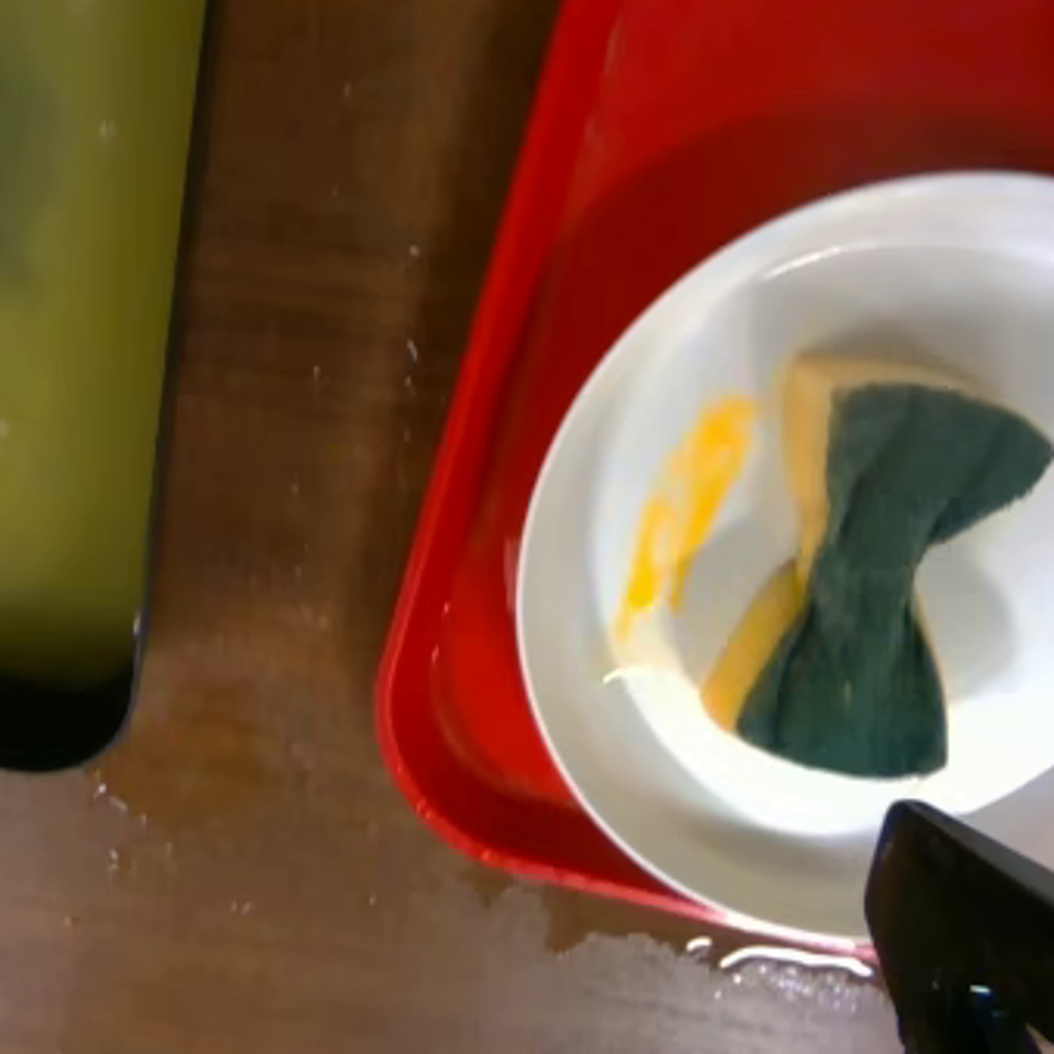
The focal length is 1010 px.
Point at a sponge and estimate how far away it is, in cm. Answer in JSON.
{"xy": [915, 458], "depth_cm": 21.3}
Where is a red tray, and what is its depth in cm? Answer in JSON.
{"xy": [769, 73], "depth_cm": 22.9}
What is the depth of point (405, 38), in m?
0.233
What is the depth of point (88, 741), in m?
0.241
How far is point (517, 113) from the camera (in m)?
0.235
